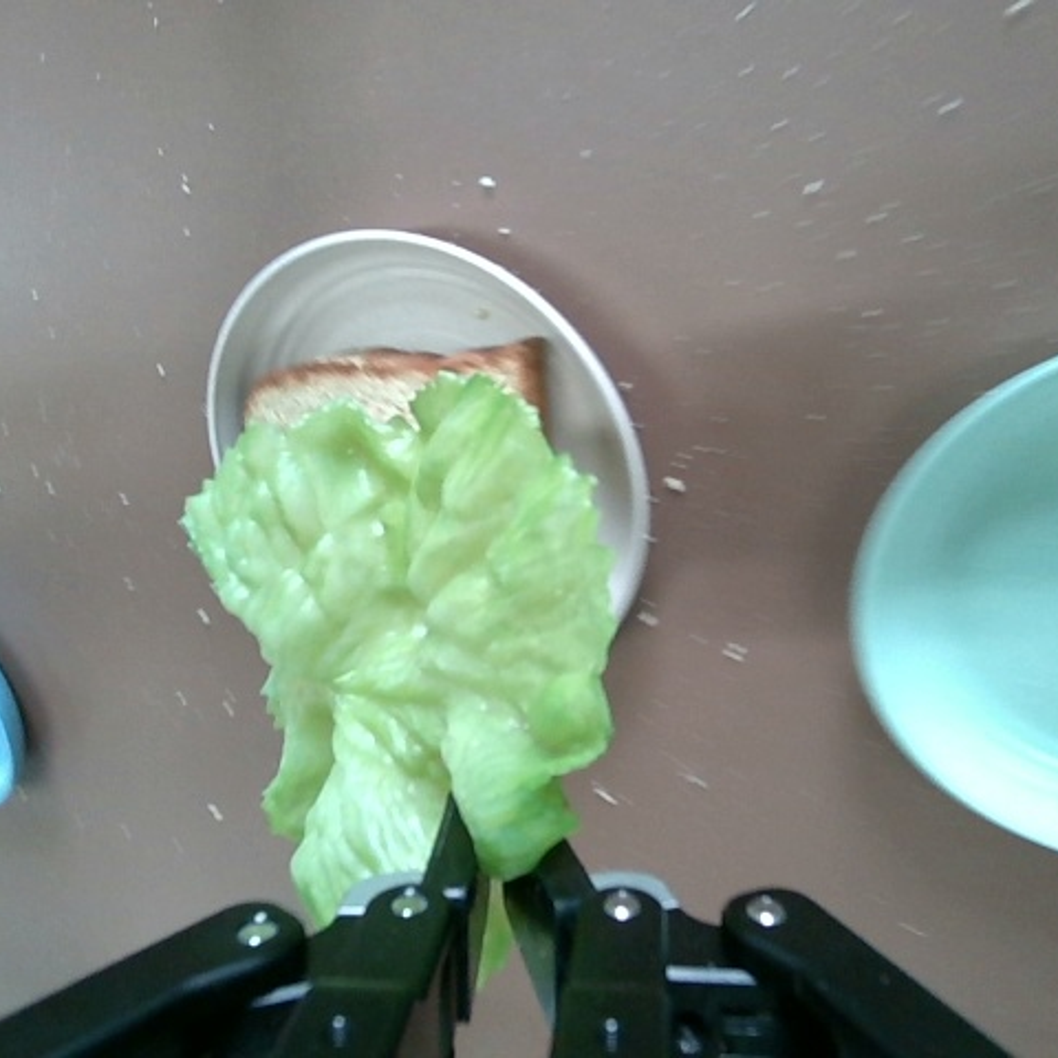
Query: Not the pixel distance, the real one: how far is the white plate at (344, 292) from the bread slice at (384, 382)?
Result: 4.0 cm.
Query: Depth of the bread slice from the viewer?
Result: 33.0 cm.
